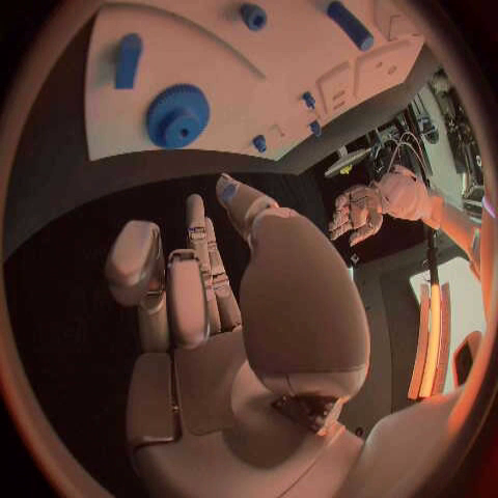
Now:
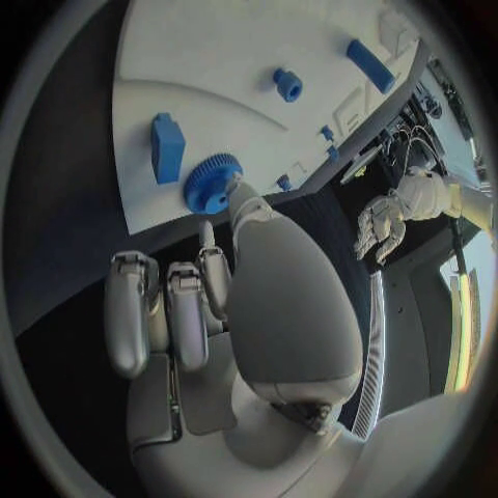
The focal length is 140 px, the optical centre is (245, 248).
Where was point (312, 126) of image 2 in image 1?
[292, 85]
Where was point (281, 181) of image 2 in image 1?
[257, 140]
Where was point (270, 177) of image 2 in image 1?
[245, 133]
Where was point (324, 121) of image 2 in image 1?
[305, 86]
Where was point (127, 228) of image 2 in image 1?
[87, 152]
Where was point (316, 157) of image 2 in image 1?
[297, 127]
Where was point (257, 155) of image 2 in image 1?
[229, 98]
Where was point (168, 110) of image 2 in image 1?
[139, 30]
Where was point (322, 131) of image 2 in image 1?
[303, 96]
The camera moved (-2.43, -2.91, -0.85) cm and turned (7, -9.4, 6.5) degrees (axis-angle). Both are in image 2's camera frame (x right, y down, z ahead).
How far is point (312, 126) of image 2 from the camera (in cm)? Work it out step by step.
In image 1: (292, 85)
Lens distortion: too large to triangulate
Depth by eye ≈ 14.1 cm
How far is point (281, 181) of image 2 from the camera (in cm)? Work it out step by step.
In image 1: (257, 140)
Lens distortion: too large to triangulate
Depth by eye ≈ 22.7 cm
